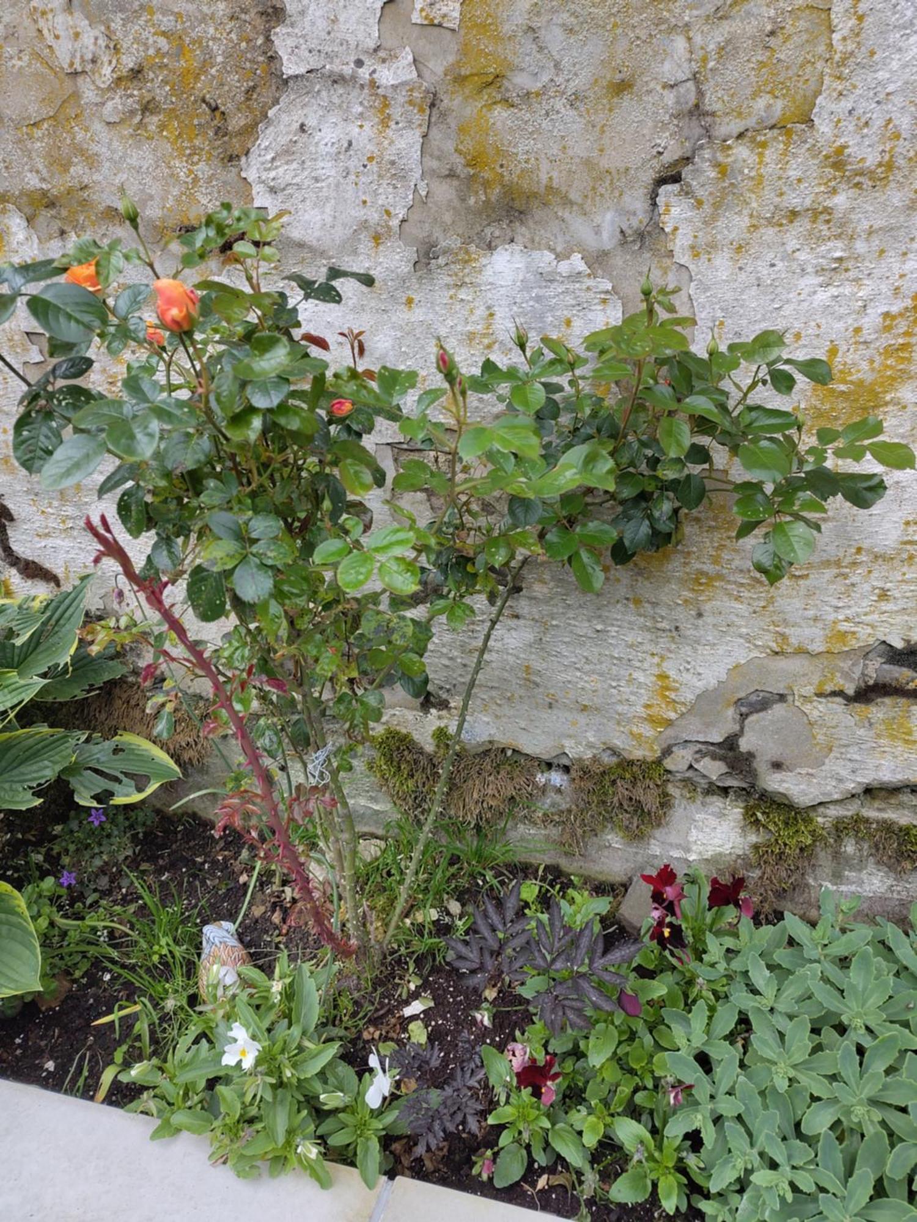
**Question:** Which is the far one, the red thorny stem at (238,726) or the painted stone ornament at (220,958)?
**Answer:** That's the painted stone ornament.

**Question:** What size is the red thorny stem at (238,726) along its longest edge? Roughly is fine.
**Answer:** It measures roughly 19 inches.

